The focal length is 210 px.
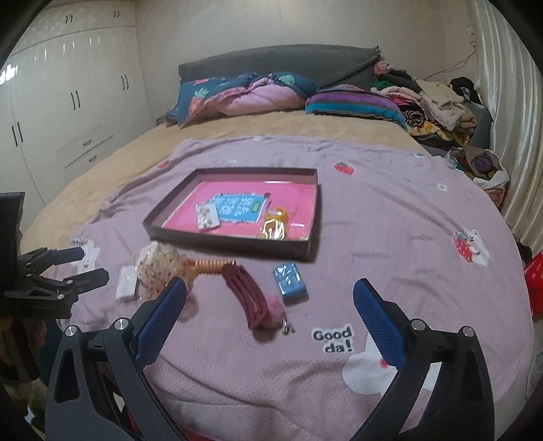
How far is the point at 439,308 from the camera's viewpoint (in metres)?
0.193

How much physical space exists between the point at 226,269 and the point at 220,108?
51.58 inches

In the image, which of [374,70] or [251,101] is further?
[374,70]

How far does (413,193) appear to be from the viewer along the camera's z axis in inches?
15.09

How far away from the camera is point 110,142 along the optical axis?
183.6 centimetres

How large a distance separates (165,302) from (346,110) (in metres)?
1.279

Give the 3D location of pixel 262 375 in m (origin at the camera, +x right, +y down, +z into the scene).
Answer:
(-0.008, 0.159, 0.175)

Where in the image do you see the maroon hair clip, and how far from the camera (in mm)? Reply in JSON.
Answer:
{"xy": [245, 294], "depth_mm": 240}

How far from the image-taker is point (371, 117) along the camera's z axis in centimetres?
101.4

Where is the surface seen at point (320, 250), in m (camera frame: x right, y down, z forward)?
(0.076, 0.040, 0.304)

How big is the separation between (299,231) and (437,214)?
294 millimetres

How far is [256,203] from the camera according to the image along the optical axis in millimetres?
411

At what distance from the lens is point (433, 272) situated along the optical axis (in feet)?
0.769

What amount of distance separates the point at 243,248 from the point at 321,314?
146 millimetres

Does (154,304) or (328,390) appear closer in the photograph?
(154,304)

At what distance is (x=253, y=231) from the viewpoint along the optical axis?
352mm

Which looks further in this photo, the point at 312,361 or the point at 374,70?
the point at 374,70

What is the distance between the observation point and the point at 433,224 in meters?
0.309
